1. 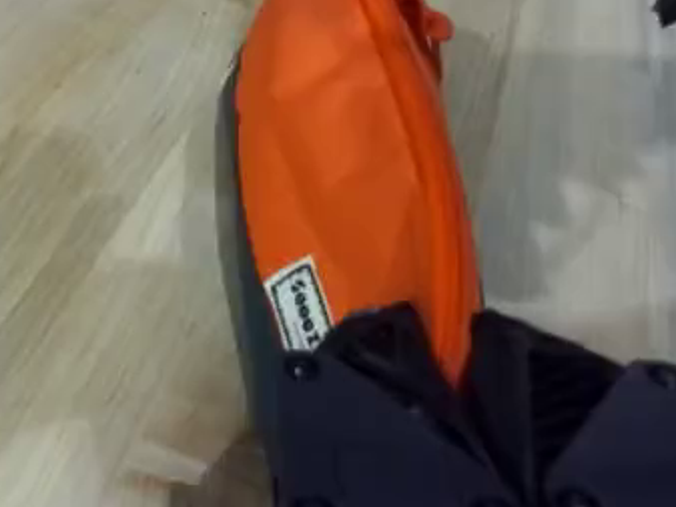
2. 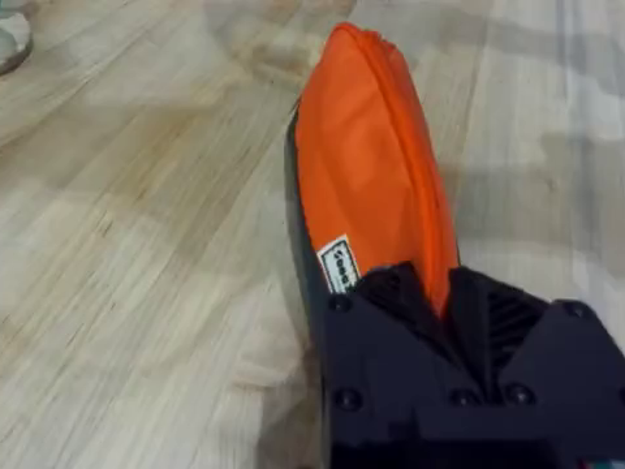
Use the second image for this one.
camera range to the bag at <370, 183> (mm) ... 229
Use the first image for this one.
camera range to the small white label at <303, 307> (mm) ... 231
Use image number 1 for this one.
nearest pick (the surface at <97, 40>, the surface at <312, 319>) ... surface at <312, 319>
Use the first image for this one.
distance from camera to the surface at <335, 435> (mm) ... 123
